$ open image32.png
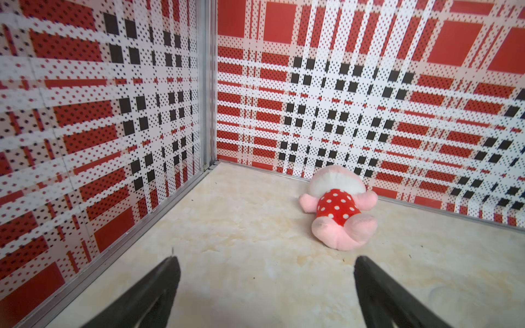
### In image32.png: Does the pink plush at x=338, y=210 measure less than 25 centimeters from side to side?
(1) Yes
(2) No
1

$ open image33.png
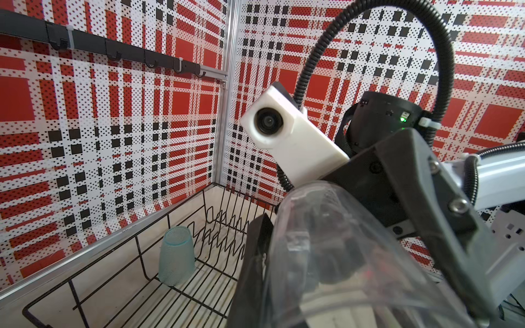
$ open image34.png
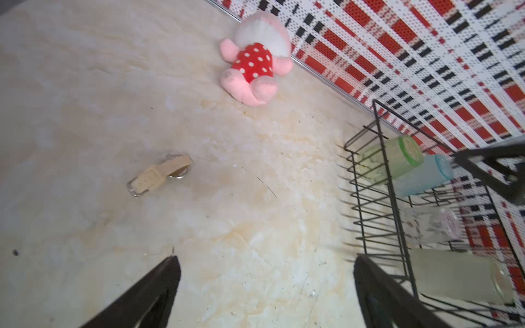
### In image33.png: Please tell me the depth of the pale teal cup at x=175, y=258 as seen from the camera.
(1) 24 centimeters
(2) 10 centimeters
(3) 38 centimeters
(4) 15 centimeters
3

